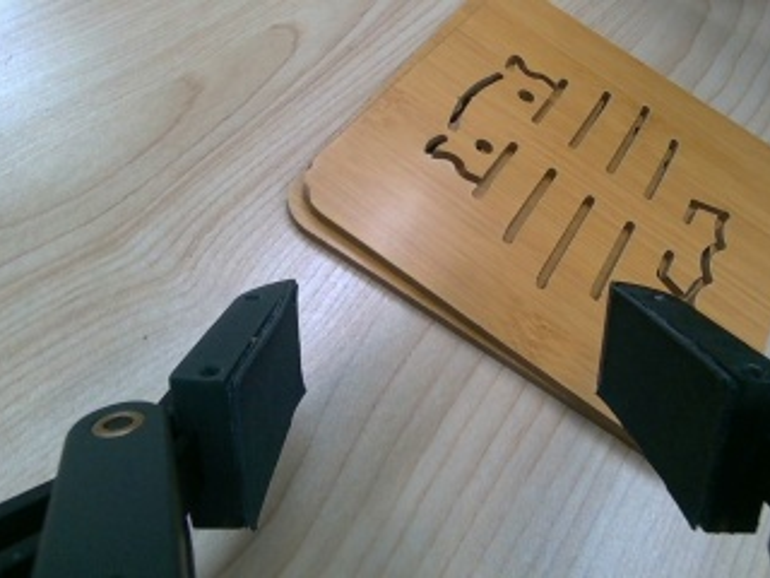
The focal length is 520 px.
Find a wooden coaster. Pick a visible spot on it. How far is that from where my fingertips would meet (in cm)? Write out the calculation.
Where the fingertips would meet: at (451, 323), depth: about 11.4 cm
Wooden coaster: at (532, 177), depth: about 16.5 cm
Ahead = object depth - fingertip depth = 16.5 - 11.4 = 5.1 cm
Right of the fingertips: about 3.0 cm
Down from the fingertips: about -4.3 cm
Total distance = sqrt(ahead^2 + right^2 + down^2) = sqrt(5.1^2 + 3.0^2 + (-4.3)^2) = 7.3 cm
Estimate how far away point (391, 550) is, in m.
0.118
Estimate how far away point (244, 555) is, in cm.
11.2
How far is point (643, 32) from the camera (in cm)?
22.7
